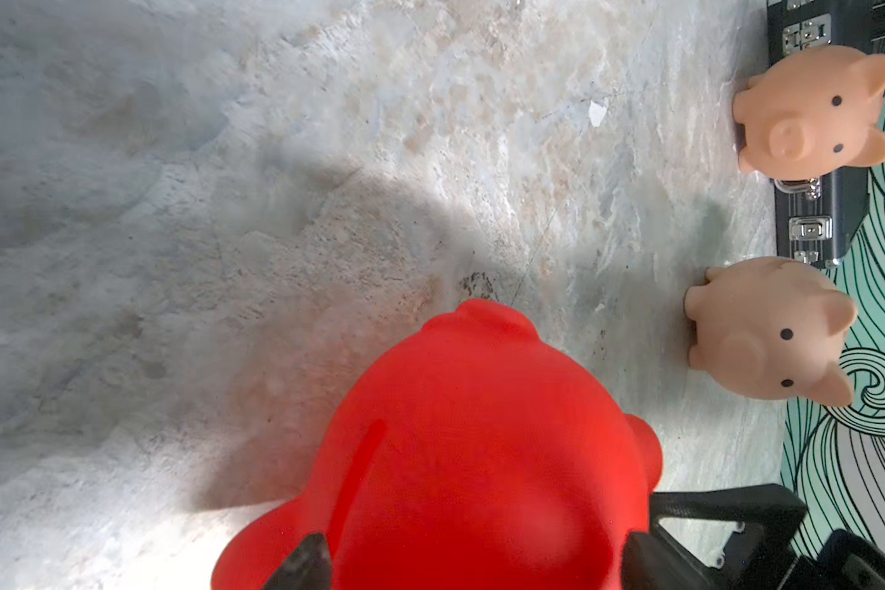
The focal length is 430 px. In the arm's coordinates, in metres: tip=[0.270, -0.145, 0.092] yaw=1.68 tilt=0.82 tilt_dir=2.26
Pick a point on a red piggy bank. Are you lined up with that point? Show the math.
Red piggy bank: at (485, 475)
Going straight down, the gripper lands at: (475, 546)
Gap right in the image ≈ 0.000 m
Gap up in the image ≈ 0.016 m
Image right, in the arm's axes = (cos(yaw), sin(yaw)) = (cos(1.68), sin(1.68)) = (-0.109, 0.994)
Image up, in the arm's axes = (-sin(yaw), cos(yaw)) = (-0.994, -0.109)
Move = gap right × image right + gap up × image up = 0.000 × (-0.109, 0.994) + 0.016 × (-0.994, -0.109) = (-0.016, -0.002) m
Target = tip + move = (0.270, -0.145) + (-0.016, -0.002) = (0.254, -0.147) m
Distance to move = √((-0.016)² + (-0.002)²) = 0.016 m
Lined up (within 0.02 m)? 0.016 < 0.02, so yes
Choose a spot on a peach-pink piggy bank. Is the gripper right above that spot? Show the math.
Peach-pink piggy bank: at (773, 316)
Going straight down, the gripper lands at: (475, 546)
Gap right in the image ≈ 0.308 m
Gap up in the image ≈ 0.029 m
Image right, in the arm's axes = (cos(yaw), sin(yaw)) = (cos(1.68), sin(1.68)) = (-0.109, 0.994)
Image up, in the arm's axes = (-sin(yaw), cos(yaw)) = (-0.994, -0.109)
Move = gap right × image right + gap up × image up = 0.308 × (-0.109, 0.994) + 0.029 × (-0.994, -0.109) = (-0.062, 0.303) m
Target = tip + move = (0.270, -0.145) + (-0.062, 0.303) = (0.208, 0.158) m
Distance to move = √((-0.062)² + 0.303²) = 0.309 m
Lined up (within 0.02 m)? 0.309 ≥ 0.02, so no
